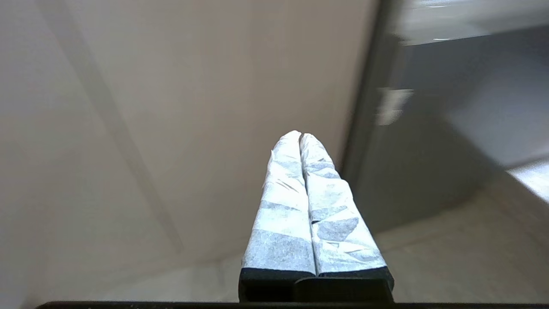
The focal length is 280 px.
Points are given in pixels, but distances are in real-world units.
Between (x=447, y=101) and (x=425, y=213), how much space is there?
0.58 meters

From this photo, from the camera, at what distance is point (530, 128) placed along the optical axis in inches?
33.46

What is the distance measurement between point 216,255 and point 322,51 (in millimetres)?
825

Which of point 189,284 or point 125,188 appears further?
point 189,284

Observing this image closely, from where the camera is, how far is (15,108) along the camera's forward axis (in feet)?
1.63

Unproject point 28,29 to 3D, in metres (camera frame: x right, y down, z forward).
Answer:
(-0.365, -0.187, 0.417)

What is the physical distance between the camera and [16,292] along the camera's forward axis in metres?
0.90

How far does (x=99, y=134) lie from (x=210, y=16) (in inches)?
13.18

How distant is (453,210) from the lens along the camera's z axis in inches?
45.16

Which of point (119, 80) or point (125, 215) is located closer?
point (119, 80)

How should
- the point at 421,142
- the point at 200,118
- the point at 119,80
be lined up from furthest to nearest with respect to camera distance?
1. the point at 421,142
2. the point at 200,118
3. the point at 119,80

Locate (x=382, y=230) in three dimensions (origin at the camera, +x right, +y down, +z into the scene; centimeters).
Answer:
(42.3, 29.5, 108.5)

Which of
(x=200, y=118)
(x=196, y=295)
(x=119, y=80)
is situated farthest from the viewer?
(x=196, y=295)

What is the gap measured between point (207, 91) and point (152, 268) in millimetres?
756

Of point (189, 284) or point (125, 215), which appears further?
point (189, 284)

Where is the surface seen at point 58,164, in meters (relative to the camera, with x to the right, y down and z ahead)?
(-0.464, 0.021, 0.599)

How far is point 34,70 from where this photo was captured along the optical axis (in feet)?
1.50

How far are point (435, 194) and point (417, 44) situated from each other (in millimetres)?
655

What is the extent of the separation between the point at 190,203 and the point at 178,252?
11.21 inches

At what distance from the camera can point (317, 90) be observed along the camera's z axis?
2.099 feet

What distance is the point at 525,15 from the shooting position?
613mm

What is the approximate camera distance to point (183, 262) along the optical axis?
103.0 centimetres

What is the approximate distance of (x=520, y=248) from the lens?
1.03 m
